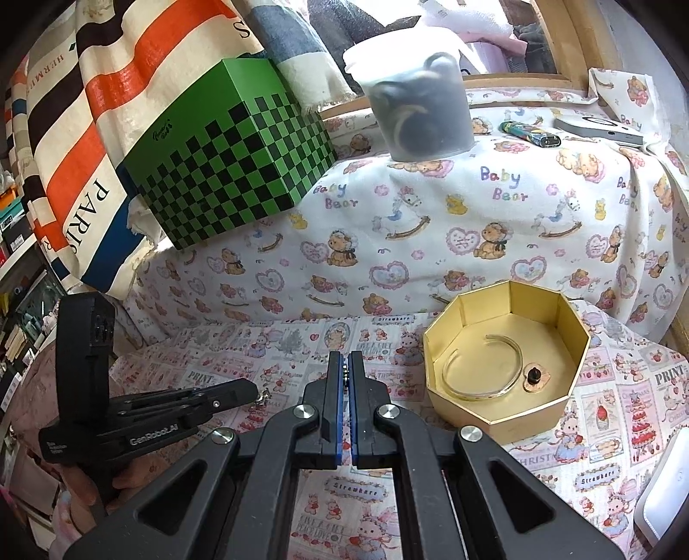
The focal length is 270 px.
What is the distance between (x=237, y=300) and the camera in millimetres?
323

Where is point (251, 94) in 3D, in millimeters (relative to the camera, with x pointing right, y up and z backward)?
(-67, 140, -142)

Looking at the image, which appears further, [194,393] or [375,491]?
[194,393]

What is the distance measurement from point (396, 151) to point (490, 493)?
218 mm

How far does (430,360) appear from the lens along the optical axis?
0.602ft

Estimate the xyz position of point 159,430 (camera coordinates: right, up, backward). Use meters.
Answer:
(-0.101, -0.076, -0.102)

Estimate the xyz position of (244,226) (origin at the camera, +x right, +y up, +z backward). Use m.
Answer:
(-0.097, 0.063, -0.240)

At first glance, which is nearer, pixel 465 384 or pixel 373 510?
pixel 373 510

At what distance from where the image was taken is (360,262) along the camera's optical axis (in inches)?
9.32

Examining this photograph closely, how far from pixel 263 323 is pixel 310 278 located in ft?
0.360

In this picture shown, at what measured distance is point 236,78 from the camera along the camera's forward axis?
0.127 meters

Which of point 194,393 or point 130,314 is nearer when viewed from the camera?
point 194,393

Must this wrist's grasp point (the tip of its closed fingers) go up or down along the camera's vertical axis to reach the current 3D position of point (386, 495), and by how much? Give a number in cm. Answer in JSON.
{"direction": "down", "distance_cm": 9.8}

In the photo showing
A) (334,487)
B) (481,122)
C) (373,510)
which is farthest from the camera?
(481,122)

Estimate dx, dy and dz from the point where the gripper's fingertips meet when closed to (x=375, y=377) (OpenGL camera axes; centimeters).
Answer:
(2.5, -3.8, -8.8)

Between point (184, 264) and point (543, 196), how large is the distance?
1.288ft

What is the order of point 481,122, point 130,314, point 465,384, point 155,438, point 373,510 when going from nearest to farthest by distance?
point 155,438 → point 373,510 → point 465,384 → point 481,122 → point 130,314

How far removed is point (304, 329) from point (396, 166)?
7.82 inches

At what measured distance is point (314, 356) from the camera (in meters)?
0.262

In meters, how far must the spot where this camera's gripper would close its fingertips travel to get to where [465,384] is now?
0.107

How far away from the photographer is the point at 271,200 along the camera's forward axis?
191mm

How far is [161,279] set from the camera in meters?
0.342

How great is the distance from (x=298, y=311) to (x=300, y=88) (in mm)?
240

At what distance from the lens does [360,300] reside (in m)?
0.271

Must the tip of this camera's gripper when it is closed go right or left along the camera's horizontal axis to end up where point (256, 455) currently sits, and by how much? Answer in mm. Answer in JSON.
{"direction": "left", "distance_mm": 25}

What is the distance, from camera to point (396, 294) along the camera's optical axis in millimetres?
252

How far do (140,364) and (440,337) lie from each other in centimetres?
52.7
